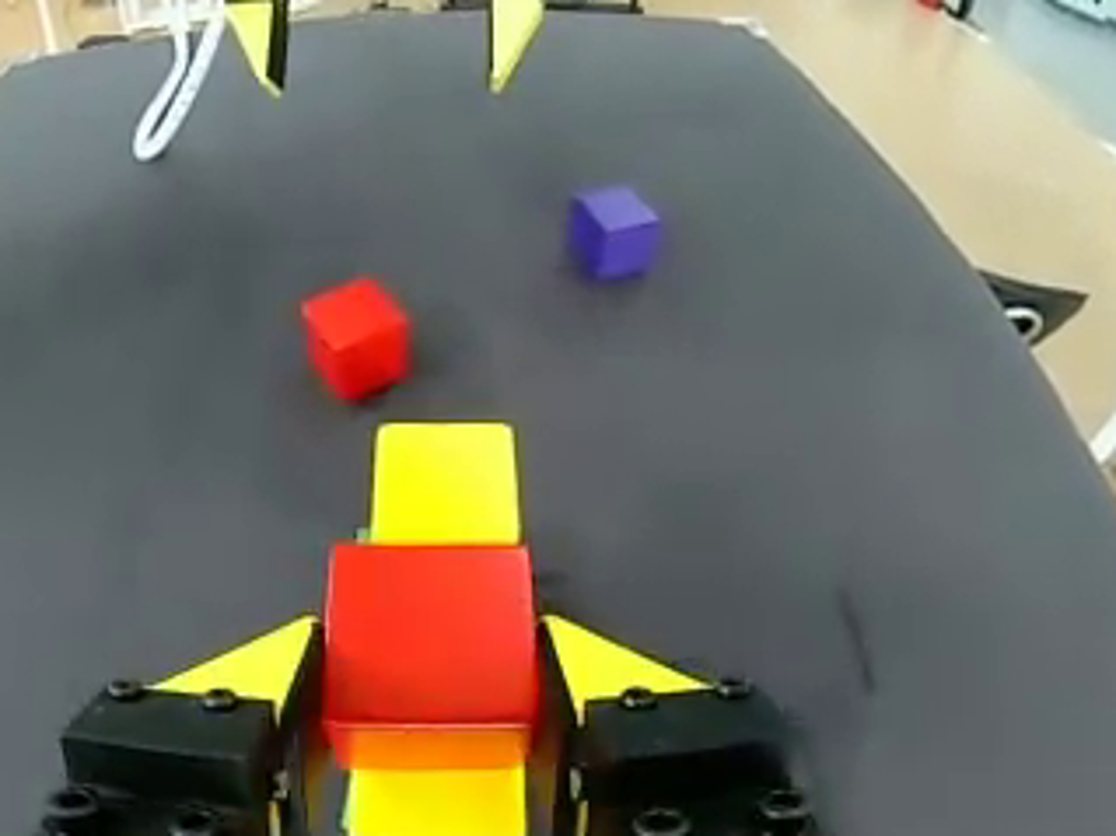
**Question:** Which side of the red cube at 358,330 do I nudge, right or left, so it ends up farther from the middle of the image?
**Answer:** right

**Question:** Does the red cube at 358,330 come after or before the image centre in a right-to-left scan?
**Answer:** after

